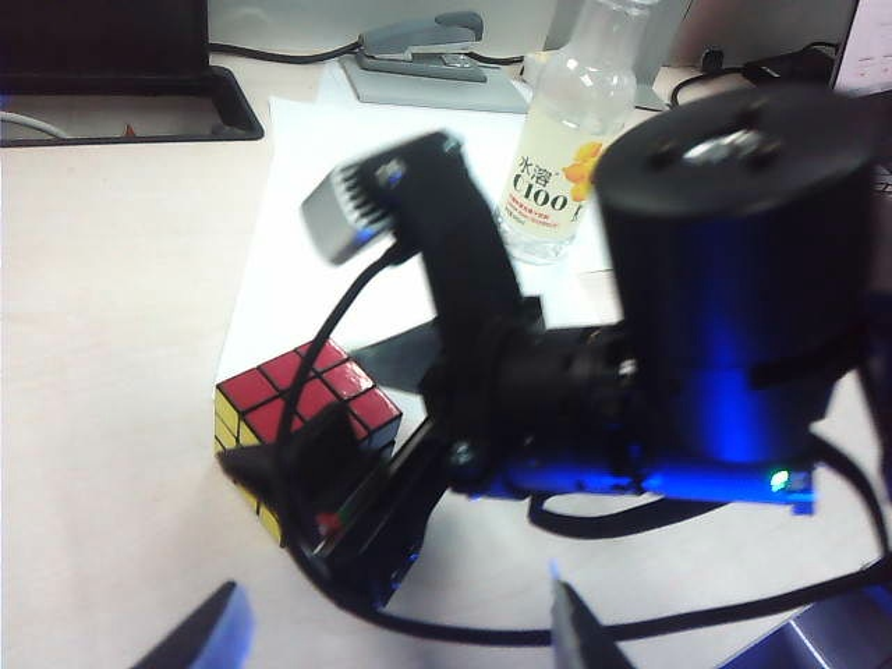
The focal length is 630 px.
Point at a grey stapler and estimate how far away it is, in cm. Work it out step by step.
Location: (425, 48)
Endpoints: (360, 46), (470, 46)
Apparent span = 470 - 360 = 110 px
True span: about 11.2 cm
Distance from the camera = focal length * true span / apparent span = 630 * 11.2 / 110 = 64.1 cm
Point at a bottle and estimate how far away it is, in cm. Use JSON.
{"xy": [583, 101], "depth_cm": 39.2}
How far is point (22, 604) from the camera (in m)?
0.243
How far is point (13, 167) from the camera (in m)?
0.406
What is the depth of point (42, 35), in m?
0.471
